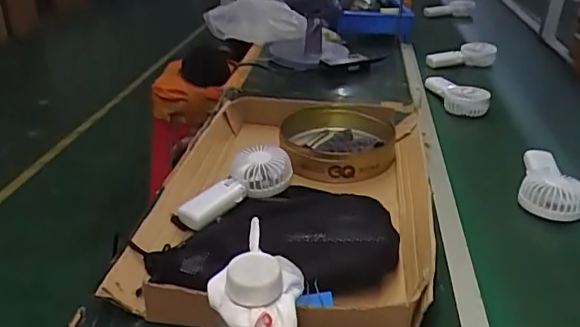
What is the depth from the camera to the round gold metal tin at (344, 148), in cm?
87.3
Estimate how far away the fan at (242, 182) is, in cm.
73.1
